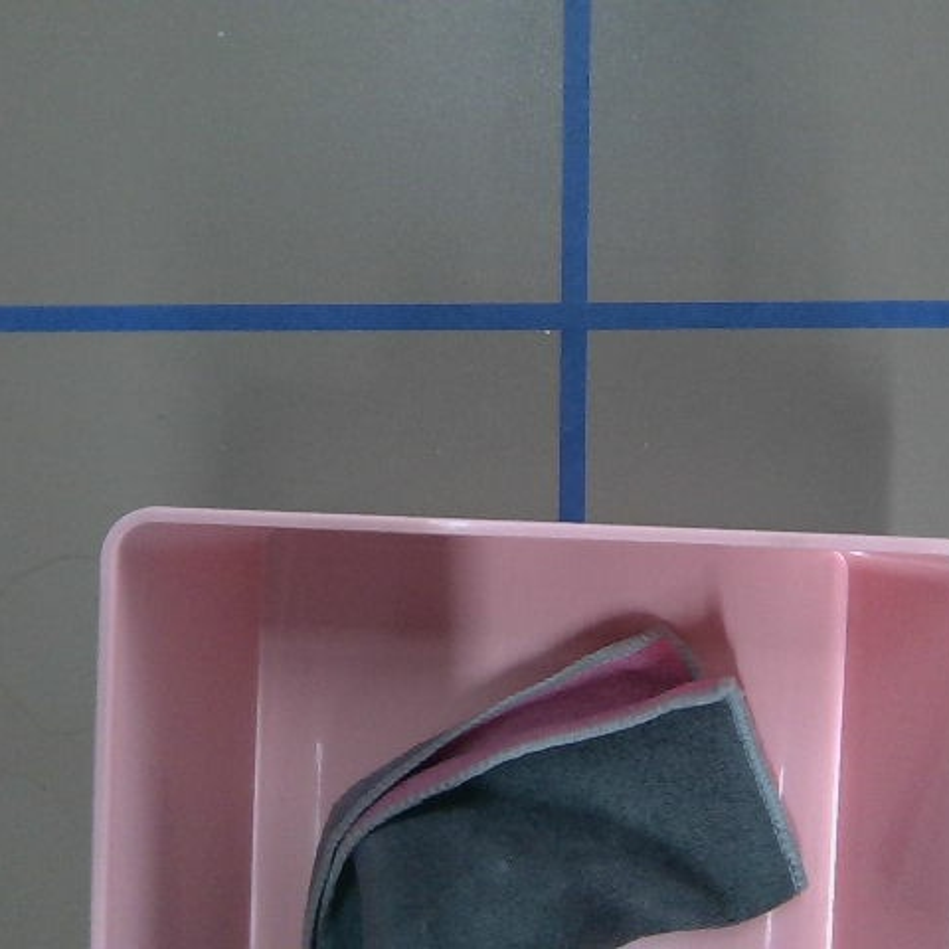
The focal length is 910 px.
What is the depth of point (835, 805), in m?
0.348
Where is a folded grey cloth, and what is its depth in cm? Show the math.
Pixel: (574, 829)
Opposite edges: (307, 918), (762, 751)
Apparent span = sqrt((762 - 307)^2 + (918 - 751)^2) = 485 px
True span ≈ 18.0 cm
Depth = focal length * true span / apparent span = 910 * 18.0 / 485 = 33.8 cm
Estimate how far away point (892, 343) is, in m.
0.345
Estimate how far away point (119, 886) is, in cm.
26.3
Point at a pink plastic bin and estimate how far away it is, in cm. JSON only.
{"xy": [178, 732], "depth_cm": 29.4}
